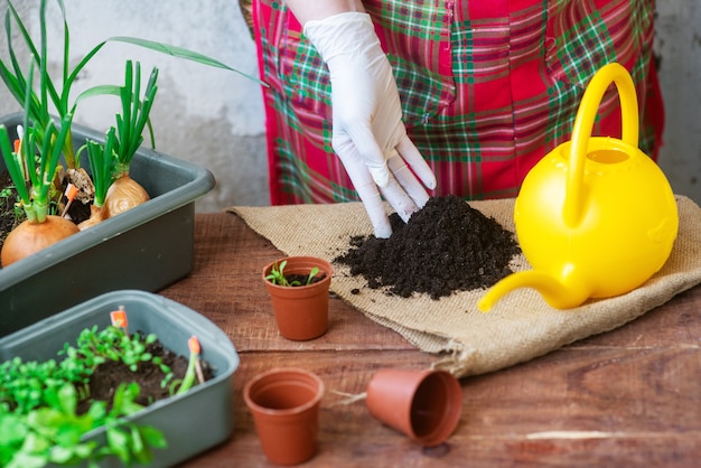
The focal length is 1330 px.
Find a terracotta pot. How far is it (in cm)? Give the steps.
Position in the image: (417, 403)
Edges: (367, 389), (459, 415)
Apparent span = √((459 − 367)² + (415 − 389)²) = 96 px
Actual span ≈ 7.1 cm
Distance = focal length × actual span ÷ apparent span = 1330 × 7.1 ÷ 96 = 98.4 cm
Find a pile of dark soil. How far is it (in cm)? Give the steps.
Position in the image: (436, 252)
Edges: (337, 261), (516, 243)
Apparent span = √((516 − 337)² + (261 − 243)²) = 180 px
Actual span ≈ 15.9 cm
Distance = focal length × actual span ÷ apparent span = 1330 × 15.9 ÷ 180 = 117.5 cm
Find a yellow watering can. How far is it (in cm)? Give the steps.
Position in the image: (591, 209)
Edges: (558, 308), (632, 80)
Apparent span = √((632 − 558)² + (308 − 80)²) = 240 px
Actual span ≈ 19.6 cm
Distance = focal length × actual span ÷ apparent span = 1330 × 19.6 ÷ 240 = 108.6 cm
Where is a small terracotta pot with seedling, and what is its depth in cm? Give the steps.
Position in the image: (299, 296)
Edges: (295, 256), (305, 339)
Apparent span = √((305 − 295)² + (339 − 256)²) = 84 px
Actual span ≈ 6.9 cm
Distance = focal length × actual span ÷ apparent span = 1330 × 6.9 ÷ 84 = 109.2 cm
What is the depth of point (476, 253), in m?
1.178
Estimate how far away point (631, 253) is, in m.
1.089
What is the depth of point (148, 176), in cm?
125.5
